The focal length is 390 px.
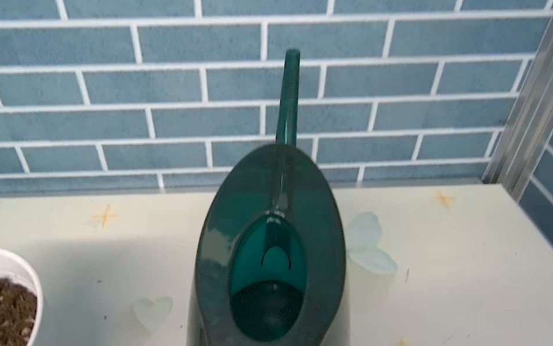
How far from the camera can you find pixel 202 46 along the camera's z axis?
39.1 cm

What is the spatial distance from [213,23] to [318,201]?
24.3cm

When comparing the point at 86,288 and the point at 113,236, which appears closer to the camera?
the point at 86,288

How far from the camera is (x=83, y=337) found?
1.005 ft

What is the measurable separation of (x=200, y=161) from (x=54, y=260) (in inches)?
7.19

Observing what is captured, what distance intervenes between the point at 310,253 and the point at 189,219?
0.826 ft

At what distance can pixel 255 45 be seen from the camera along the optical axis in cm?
39.8

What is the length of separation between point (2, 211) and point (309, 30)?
0.384m

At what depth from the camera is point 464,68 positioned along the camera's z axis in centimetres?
44.9

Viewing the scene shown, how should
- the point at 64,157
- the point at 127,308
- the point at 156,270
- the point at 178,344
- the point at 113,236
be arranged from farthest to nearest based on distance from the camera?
the point at 64,157
the point at 113,236
the point at 156,270
the point at 127,308
the point at 178,344

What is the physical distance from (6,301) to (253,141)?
0.296m

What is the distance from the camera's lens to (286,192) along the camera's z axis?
0.210 m

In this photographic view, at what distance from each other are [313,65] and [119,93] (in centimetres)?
20.7

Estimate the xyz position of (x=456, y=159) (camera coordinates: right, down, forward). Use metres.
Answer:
(0.222, -0.015, 0.512)

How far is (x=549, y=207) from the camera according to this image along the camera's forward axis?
47.1 centimetres

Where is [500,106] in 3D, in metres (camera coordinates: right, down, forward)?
(0.256, -0.070, 0.481)

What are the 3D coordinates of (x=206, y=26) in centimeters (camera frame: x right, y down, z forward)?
(-6.8, -13.1, 38.1)

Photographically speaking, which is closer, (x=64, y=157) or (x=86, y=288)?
(x=86, y=288)

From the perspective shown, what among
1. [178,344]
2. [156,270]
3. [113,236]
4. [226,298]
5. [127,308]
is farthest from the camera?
[113,236]

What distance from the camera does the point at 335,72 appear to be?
42.8 centimetres

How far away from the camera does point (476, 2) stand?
412 millimetres

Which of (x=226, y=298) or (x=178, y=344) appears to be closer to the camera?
(x=226, y=298)

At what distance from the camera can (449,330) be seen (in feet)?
1.097
